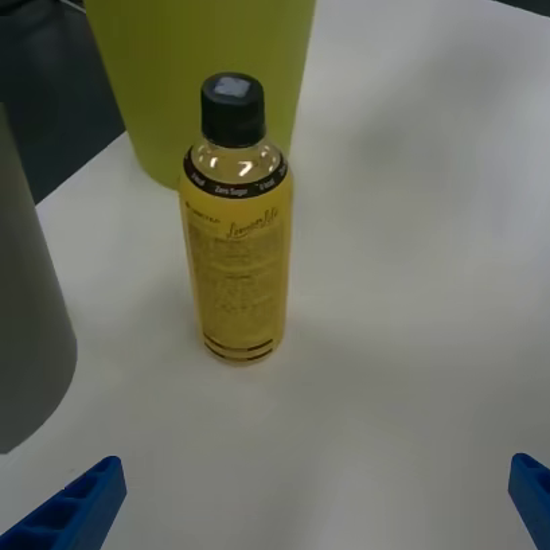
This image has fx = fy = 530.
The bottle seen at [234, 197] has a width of 59 mm.
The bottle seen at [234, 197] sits 265 mm from the camera.
